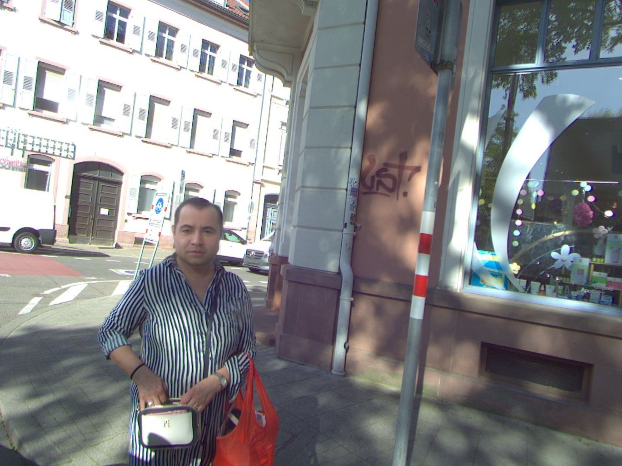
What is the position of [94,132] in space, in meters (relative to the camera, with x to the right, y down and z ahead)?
(-9.56, -4.28, 19.09)

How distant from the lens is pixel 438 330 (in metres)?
4.07

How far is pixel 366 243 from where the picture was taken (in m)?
4.44

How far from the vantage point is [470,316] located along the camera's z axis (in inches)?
157

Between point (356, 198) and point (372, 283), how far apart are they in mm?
800

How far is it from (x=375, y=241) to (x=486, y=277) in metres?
1.03

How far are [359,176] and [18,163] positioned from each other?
698 inches

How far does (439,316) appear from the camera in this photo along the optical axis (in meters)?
4.08

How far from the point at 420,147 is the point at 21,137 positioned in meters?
18.3

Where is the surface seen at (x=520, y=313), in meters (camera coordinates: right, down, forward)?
(1.68, 0.62, 3.78)

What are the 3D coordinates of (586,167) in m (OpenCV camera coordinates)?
(6.57, -1.52, 11.39)

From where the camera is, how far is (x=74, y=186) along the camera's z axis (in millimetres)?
18884

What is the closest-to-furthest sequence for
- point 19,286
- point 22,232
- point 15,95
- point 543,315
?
point 543,315, point 19,286, point 22,232, point 15,95

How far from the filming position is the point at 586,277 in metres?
4.03

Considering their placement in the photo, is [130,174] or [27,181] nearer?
[27,181]

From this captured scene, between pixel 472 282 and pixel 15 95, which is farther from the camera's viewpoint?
pixel 15 95

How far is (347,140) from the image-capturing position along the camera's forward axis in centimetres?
451

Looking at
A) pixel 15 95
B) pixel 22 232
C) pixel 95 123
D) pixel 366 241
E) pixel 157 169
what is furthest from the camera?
pixel 157 169

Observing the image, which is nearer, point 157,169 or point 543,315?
point 543,315

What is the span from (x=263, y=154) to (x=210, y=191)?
391 cm

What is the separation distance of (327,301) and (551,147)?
2.35 meters

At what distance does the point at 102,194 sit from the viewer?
64.8 ft

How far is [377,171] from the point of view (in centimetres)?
440
